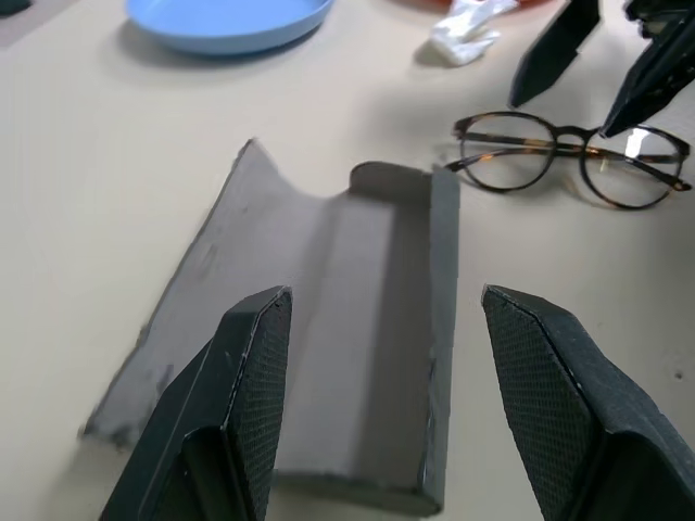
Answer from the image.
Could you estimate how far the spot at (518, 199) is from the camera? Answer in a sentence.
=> The z-distance from the camera to the spot at (518, 199) is 23.1 centimetres.
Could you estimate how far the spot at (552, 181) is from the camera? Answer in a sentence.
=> The z-distance from the camera to the spot at (552, 181) is 23.7 centimetres.
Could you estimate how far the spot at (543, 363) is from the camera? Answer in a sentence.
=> The z-distance from the camera to the spot at (543, 363) is 7.2 centimetres.
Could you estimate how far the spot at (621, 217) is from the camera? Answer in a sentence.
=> The z-distance from the camera to the spot at (621, 217) is 21.9 centimetres.
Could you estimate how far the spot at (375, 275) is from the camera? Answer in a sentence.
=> The z-distance from the camera to the spot at (375, 275) is 20.7 centimetres.
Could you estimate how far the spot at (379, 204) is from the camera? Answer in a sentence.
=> The z-distance from the camera to the spot at (379, 204) is 23.6 centimetres.
